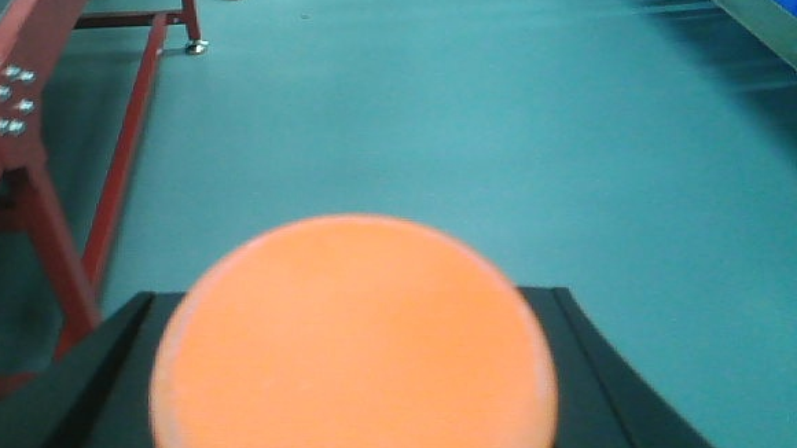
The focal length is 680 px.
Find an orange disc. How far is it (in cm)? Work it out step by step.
Position in the image: (352, 359)
Edge pixels: (157, 357), (550, 357)
Apparent span = 550 - 157 = 393 px
True span ≈ 4.8 cm
Distance from the camera = focal length * true span / apparent span = 680 * 4.8 / 393 = 8.3 cm
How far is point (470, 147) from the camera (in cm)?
186.5
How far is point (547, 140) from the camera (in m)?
1.88
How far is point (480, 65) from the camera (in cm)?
225.9
